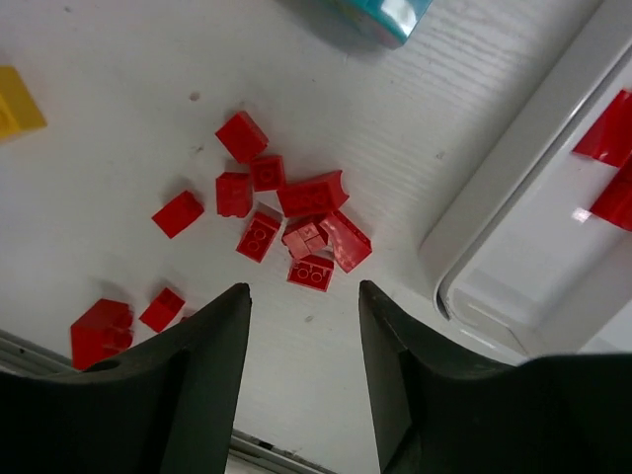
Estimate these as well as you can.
Operator: If the image is given a quarter turn clockwise, would the yellow brick located at (21, 116) end up above or below the small red lego located at (244, 140)?
A) below
B) above
Robot: B) above
Operator: Reading the objects left to right like words in a sentence, does the small red lego located at (244, 140) come before or after the yellow brick located at (21, 116)?
A) before
B) after
Robot: B) after
